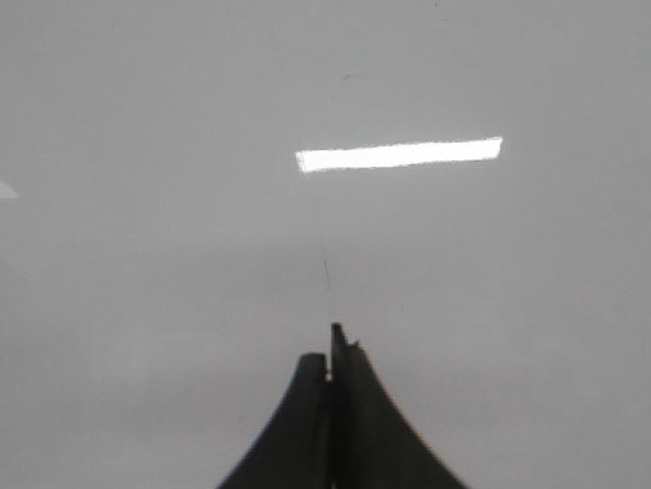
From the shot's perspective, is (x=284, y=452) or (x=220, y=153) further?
(x=220, y=153)

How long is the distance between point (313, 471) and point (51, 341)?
0.284 m

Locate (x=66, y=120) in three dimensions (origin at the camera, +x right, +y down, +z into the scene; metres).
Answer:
(-0.129, -0.062, 0.312)

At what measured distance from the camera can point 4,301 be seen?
1.060 ft

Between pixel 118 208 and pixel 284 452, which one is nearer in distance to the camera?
pixel 284 452

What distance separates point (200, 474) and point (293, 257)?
0.402 feet

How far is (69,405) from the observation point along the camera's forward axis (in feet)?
1.070

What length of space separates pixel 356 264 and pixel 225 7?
5.58 inches

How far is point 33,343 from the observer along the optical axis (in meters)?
0.324

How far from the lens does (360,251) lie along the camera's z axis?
1.019ft

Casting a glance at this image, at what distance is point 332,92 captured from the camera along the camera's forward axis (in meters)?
0.307

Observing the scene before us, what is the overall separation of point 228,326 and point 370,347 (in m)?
0.072

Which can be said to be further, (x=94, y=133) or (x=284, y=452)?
(x=94, y=133)

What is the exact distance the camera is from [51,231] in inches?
12.49

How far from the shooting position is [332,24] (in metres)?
0.305

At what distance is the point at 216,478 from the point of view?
1.073 feet

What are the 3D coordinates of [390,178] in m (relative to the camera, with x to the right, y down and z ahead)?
(0.032, -0.032, 0.308)

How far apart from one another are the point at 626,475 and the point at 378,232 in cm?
17.2

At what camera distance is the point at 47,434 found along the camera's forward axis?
329 mm

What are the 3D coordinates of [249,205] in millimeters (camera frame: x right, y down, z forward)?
(-38, -19, 311)

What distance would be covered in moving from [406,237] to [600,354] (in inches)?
4.36
